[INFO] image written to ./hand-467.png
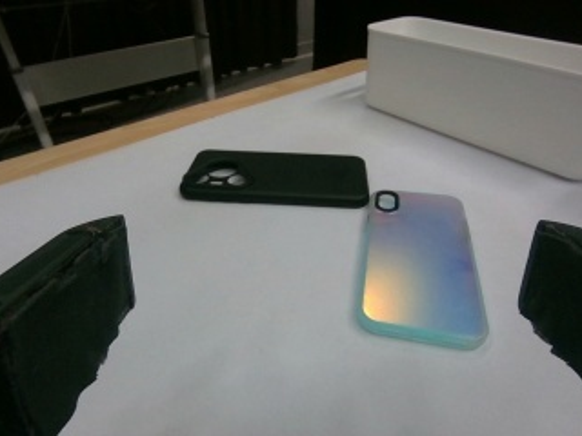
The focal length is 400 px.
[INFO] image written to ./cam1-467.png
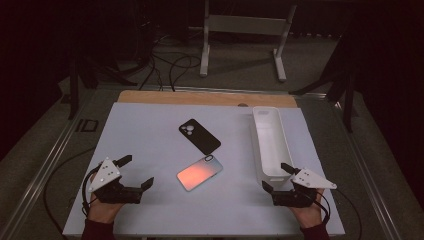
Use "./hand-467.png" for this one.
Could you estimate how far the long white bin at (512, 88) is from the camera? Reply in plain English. From the lens, the long white bin at (512, 88) is about 363mm away.
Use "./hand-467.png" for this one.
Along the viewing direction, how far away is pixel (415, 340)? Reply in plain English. The depth of pixel (415, 340) is 228mm.
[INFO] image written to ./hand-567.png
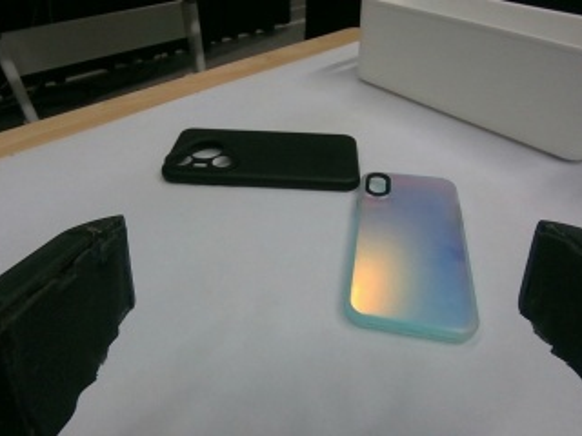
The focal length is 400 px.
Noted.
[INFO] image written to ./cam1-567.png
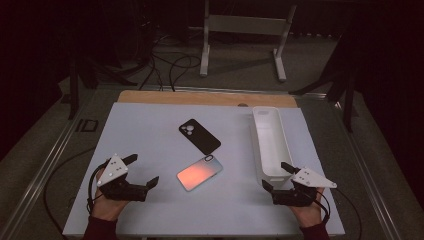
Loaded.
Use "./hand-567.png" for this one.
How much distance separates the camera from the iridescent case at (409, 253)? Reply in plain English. The estimated depth of the iridescent case at (409, 253) from the camera is 257mm.
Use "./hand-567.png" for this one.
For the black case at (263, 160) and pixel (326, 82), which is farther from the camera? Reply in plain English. As for the black case at (263, 160) and pixel (326, 82), the farther away is pixel (326, 82).
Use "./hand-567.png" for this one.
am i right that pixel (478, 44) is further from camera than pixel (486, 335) yes
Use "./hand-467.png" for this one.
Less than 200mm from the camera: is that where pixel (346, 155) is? no
